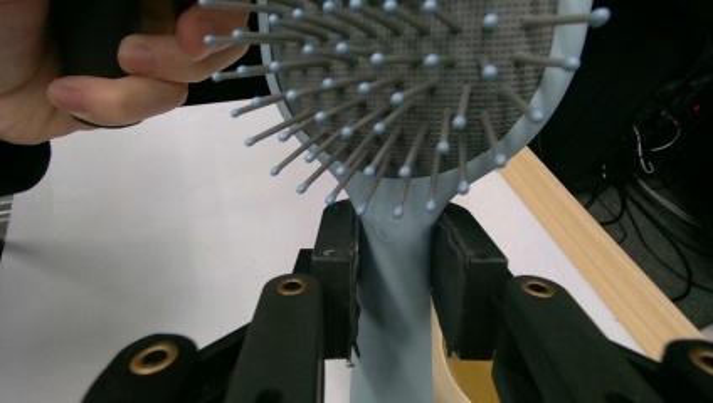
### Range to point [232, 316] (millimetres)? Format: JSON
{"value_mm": 302}

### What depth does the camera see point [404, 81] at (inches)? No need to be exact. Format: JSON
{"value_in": 3}

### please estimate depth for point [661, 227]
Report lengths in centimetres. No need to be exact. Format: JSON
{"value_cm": 139}

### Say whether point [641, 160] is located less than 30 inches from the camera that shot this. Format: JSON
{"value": false}

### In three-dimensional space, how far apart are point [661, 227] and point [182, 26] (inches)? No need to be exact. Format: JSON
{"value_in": 70}

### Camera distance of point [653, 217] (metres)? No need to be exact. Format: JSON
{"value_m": 1.42}

